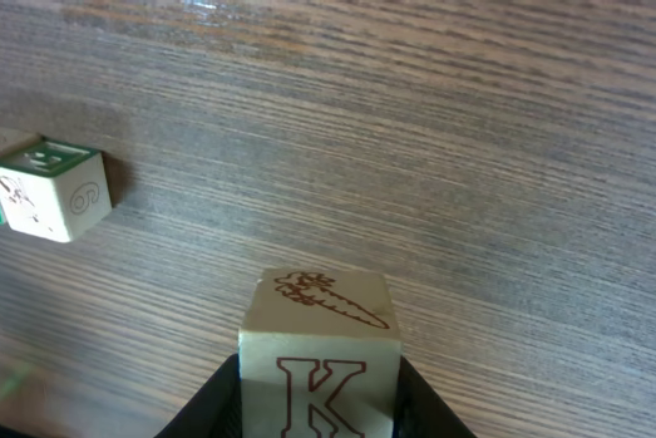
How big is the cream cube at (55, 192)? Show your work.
Real size ≈ 4.3 cm
Edge pixels: (38, 144), (72, 240)
Size in pixels = sqrt((72 - 38)^2 + (240 - 144)^2) = 102 px
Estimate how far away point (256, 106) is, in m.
0.148
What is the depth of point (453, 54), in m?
0.124
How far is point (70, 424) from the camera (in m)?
0.320
